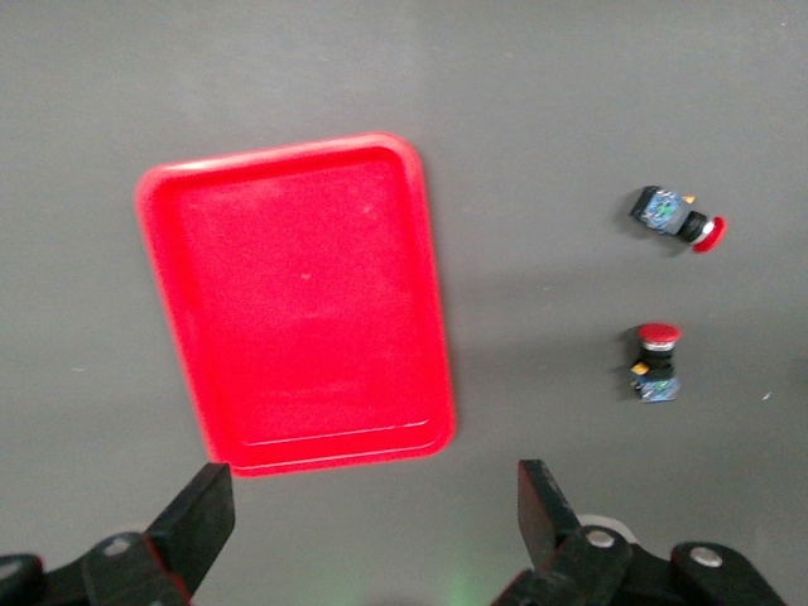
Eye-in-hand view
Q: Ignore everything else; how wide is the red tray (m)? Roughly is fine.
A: 0.27 m
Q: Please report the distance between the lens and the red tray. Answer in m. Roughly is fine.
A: 0.49 m
